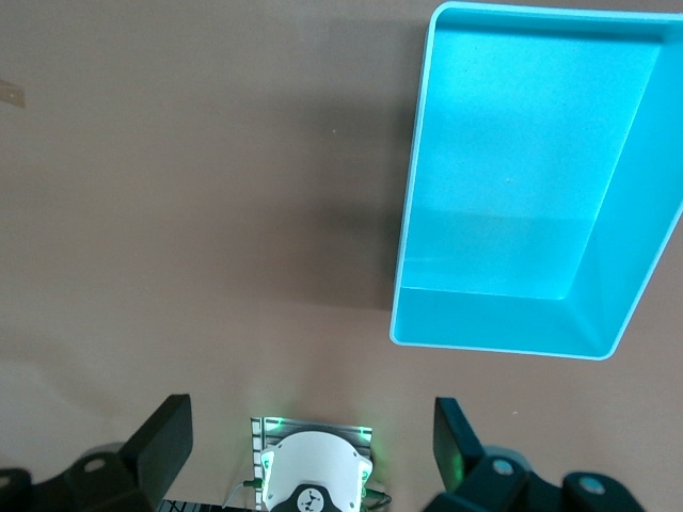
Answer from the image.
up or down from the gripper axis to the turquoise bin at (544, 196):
up
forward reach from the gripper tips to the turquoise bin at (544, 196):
30.9 cm
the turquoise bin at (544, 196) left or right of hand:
right
